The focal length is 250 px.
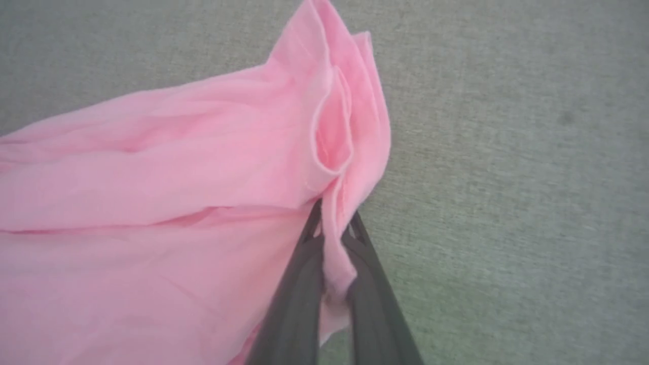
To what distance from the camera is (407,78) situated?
119mm

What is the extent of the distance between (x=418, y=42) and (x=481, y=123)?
50 millimetres

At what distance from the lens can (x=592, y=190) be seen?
101mm

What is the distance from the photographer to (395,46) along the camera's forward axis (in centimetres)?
12.4

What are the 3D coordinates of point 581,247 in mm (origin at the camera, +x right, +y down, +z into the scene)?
(105, 27, 98)

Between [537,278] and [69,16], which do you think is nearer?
[537,278]

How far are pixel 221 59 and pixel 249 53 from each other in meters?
0.016

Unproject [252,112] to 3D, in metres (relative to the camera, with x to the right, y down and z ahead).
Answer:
(-0.032, -0.031, 0.113)

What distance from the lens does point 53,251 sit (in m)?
0.110

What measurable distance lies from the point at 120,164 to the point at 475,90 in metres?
0.166

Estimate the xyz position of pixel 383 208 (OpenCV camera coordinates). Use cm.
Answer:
(2.6, 1.2, 11.0)

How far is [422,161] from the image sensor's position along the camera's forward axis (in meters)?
0.111

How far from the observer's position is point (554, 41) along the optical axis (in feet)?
0.380

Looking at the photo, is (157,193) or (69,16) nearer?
(157,193)

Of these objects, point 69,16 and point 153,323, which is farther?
point 69,16

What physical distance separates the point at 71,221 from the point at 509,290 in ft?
0.631

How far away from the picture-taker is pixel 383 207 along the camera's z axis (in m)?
0.110

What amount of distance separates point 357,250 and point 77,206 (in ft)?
0.416

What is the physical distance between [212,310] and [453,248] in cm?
10.3

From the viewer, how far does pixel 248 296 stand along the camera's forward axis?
10.0 cm

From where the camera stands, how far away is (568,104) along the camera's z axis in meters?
0.109
